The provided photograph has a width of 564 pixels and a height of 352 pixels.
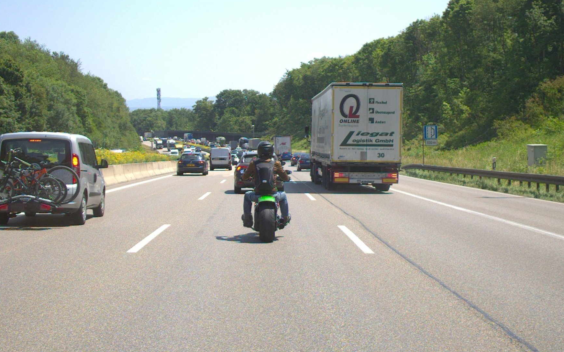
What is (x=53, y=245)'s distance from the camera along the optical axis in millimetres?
17212

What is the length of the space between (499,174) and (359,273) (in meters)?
34.7

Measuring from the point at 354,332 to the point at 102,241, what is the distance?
9517 millimetres

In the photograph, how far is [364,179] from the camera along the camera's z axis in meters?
39.7

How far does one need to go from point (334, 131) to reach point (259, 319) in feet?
113

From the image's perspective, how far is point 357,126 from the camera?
1549 inches

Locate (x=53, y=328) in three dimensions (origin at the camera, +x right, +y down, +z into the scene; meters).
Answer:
(-1.92, 1.28, 9.32)

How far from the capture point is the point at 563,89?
68.0 metres

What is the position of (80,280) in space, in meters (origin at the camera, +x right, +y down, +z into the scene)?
(-2.31, 1.19, 12.67)

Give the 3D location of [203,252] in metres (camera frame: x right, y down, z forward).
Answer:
(-1.15, 1.12, 16.29)

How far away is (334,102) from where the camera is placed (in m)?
45.2

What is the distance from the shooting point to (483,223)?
23382mm

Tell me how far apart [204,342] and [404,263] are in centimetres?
665

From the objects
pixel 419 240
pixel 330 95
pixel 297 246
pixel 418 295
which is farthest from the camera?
pixel 330 95

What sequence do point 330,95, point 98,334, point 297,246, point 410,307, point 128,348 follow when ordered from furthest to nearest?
1. point 330,95
2. point 297,246
3. point 410,307
4. point 98,334
5. point 128,348

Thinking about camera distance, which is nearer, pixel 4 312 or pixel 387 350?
pixel 387 350

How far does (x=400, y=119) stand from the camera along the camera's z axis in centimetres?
3938

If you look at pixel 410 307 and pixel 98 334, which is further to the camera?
pixel 410 307

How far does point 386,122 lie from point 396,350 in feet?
102

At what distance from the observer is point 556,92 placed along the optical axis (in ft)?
221

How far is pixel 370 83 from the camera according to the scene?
39.3m

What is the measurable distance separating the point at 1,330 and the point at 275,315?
2.48 meters

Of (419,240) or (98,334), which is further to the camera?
(419,240)
